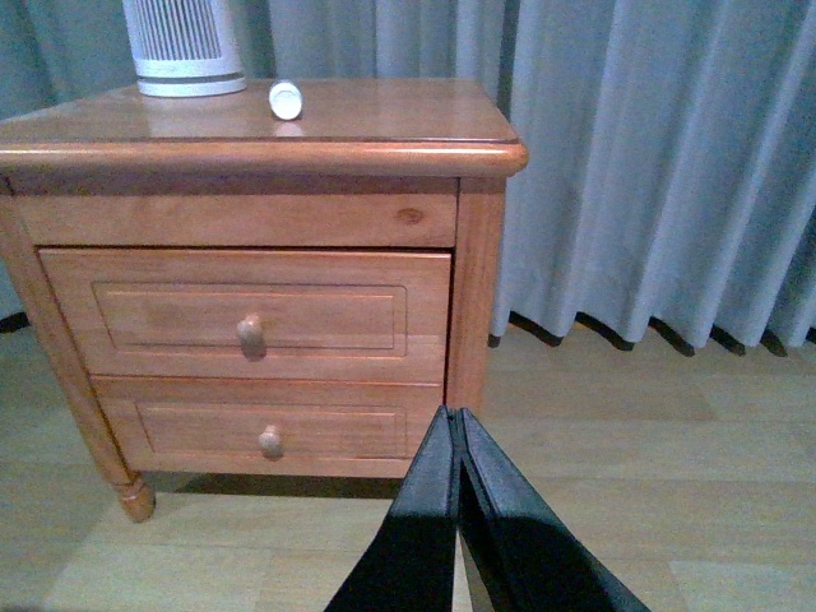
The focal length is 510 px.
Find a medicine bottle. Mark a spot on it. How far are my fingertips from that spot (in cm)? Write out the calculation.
Where the fingertips would meet: pixel (448, 426), depth ≈ 10.0 cm
Medicine bottle: pixel (284, 101), depth ≈ 46.5 cm
Ahead = object depth − fingertip depth = 46.5 − 10.0 = 36.5 cm
Right of the fingertips ≈ -12.1 cm
Down from the fingertips ≈ -21.7 cm
Total distance = √(ahead² + right² + down²) = √(36.5² + (-12.1)² + (-21.7)²) = 44.2 cm
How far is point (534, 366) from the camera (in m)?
0.978
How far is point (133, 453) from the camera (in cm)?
60.1
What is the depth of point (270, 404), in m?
0.555
